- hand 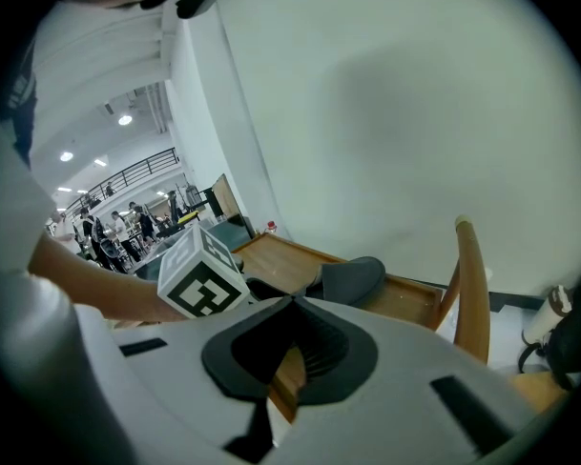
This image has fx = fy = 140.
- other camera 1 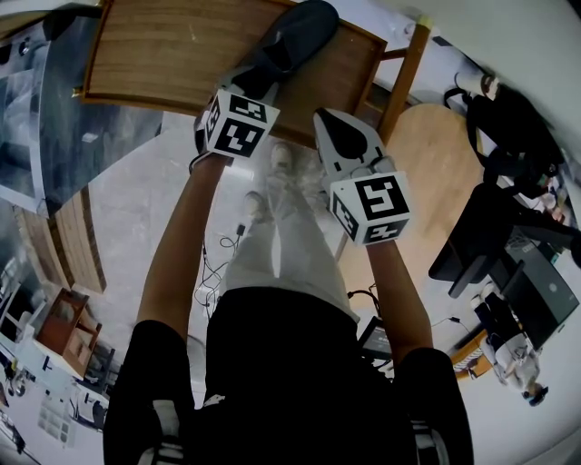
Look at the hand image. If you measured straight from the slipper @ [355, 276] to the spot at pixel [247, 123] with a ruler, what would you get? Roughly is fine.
Approximately 75 centimetres.
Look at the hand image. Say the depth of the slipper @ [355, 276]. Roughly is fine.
Maybe 26 centimetres.
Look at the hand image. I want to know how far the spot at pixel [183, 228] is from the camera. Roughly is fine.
207 centimetres, roughly.
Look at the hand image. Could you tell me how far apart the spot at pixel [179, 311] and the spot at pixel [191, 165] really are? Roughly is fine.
Roughly 265 centimetres.
